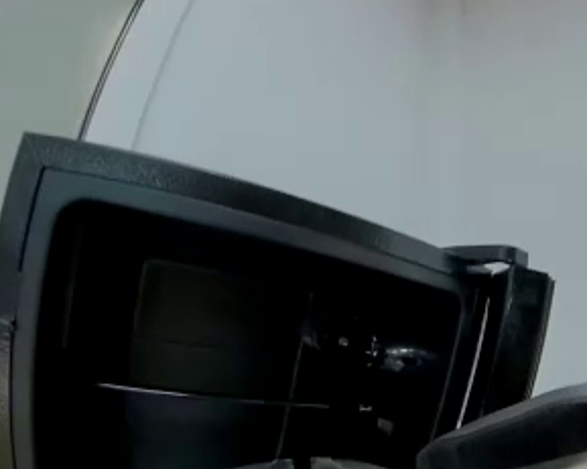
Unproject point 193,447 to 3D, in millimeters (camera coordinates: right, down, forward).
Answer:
(-172, 348, 416)

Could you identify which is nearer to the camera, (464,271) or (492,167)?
(464,271)

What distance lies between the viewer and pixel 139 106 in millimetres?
602

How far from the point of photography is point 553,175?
0.85m

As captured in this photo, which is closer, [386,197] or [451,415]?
[451,415]

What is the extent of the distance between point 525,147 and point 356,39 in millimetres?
672

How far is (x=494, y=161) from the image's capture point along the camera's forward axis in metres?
0.99

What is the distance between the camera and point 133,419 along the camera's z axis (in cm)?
39.1

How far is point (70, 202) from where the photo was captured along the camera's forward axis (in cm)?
15.6

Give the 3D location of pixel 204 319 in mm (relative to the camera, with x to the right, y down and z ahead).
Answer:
(-143, 131, 463)

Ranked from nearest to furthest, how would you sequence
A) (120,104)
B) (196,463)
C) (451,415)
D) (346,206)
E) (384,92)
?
(451,415)
(196,463)
(120,104)
(346,206)
(384,92)

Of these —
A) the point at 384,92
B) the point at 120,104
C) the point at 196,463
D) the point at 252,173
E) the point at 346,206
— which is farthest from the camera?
the point at 384,92

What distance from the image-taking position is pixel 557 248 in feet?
2.56

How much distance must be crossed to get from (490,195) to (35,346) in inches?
46.59

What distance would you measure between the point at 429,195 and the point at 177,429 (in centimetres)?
109.3

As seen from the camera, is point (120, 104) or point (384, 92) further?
point (384, 92)

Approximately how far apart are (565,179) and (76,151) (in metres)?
1.20

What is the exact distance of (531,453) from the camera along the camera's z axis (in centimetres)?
11.1

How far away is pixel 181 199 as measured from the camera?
0.583 ft

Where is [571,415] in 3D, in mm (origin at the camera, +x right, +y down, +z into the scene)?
(143, 82, 104)

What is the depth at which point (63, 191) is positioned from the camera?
15.5cm

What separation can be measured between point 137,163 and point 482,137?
1212mm

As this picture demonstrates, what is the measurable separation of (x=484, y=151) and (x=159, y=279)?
1.13 metres
